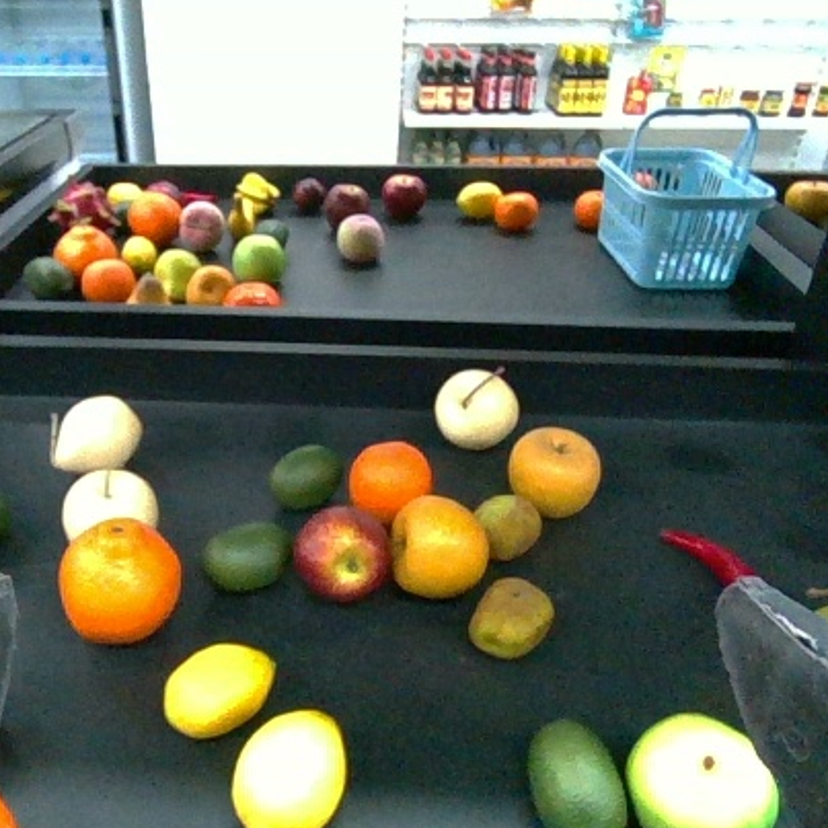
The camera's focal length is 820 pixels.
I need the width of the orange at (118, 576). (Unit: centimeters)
9.6
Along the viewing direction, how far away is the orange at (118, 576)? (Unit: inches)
24.7
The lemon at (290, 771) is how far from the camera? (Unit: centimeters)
50.3
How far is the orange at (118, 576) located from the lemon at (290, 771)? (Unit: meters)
0.206
